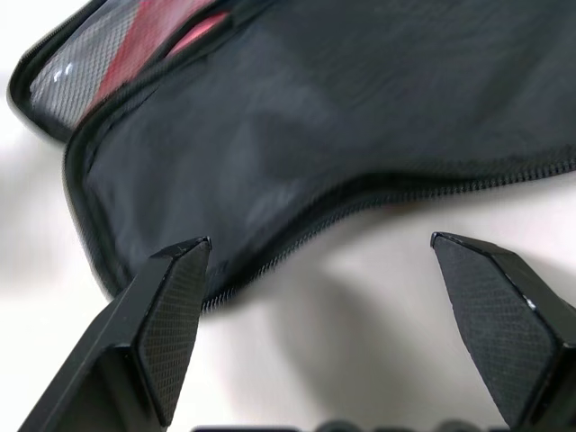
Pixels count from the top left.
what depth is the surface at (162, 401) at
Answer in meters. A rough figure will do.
0.07 m

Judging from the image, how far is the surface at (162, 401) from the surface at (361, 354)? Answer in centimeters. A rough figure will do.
6 cm

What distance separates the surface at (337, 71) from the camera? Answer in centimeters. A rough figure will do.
13 cm

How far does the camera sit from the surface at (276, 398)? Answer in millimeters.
106 mm

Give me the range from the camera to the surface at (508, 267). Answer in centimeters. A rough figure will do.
7 cm

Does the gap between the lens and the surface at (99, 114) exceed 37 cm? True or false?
false

